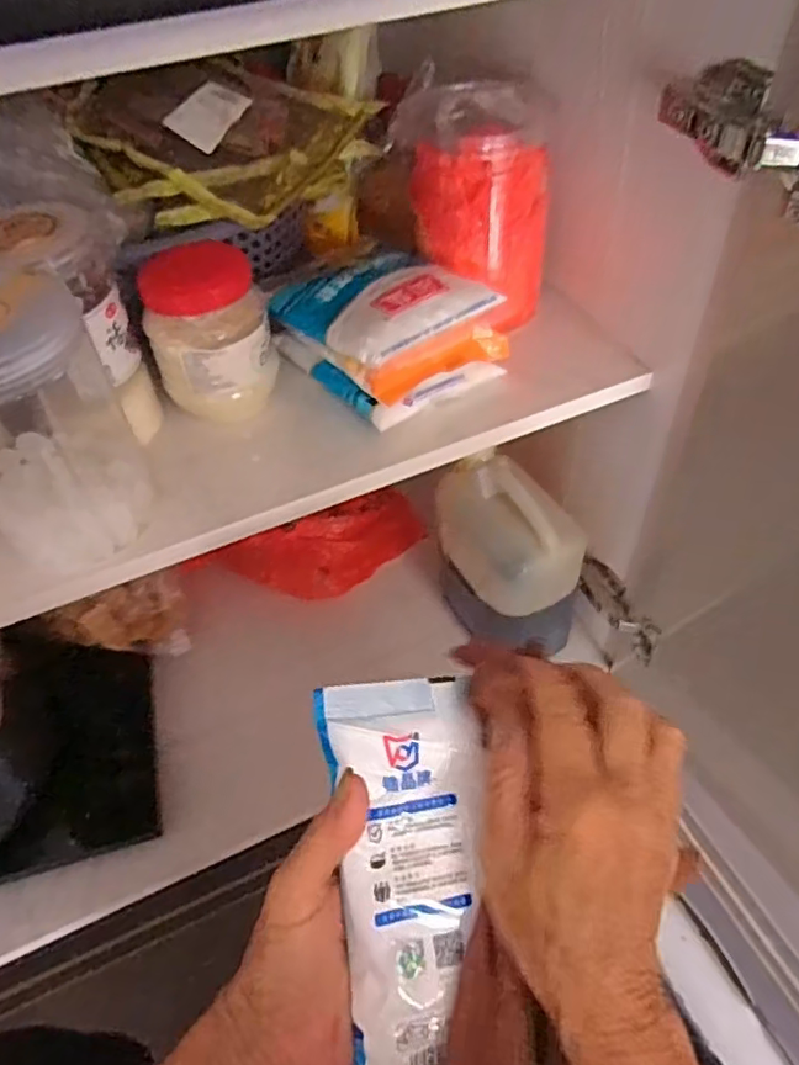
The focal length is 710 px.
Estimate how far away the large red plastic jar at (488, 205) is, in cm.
54.7
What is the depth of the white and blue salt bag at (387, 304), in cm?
50.2
